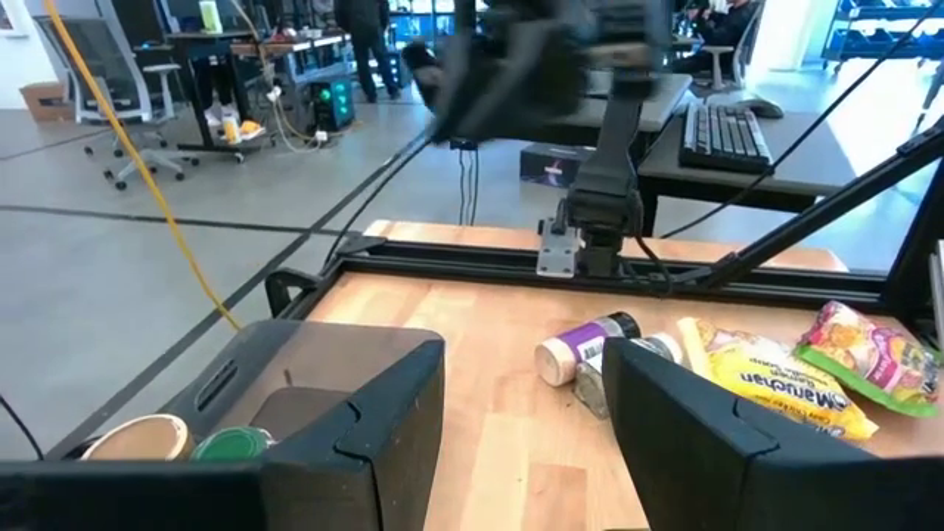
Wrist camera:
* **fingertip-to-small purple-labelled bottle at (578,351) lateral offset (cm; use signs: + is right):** +9
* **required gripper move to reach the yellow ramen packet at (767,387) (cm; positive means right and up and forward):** +24, -18, +26
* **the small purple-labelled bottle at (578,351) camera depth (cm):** 47
